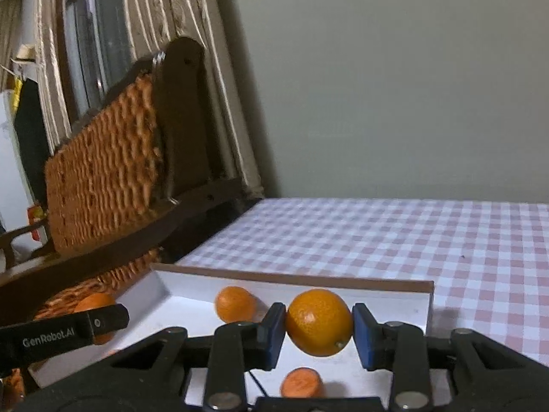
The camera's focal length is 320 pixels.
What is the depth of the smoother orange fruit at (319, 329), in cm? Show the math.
Actual size: about 3.0 cm
Edge pixels: (319, 288), (319, 357)
Size in pixels = 357 - 288 = 69 px
Depth = focal length * actual size / size in pixels = 320 * 3.0 / 69 = 13.9 cm
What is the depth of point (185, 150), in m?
0.584
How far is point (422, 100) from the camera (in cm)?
46.1
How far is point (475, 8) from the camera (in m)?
0.342
